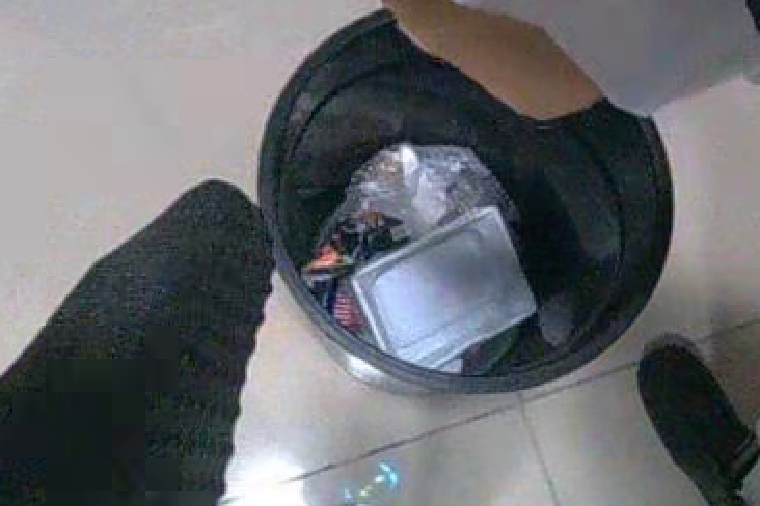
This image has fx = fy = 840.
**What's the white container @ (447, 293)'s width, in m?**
0.094 m

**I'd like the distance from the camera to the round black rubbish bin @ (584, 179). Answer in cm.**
61.7 cm

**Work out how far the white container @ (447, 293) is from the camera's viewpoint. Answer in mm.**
677 mm

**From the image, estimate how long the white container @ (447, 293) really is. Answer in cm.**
13.2 cm

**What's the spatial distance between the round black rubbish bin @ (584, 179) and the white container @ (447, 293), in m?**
0.150 m

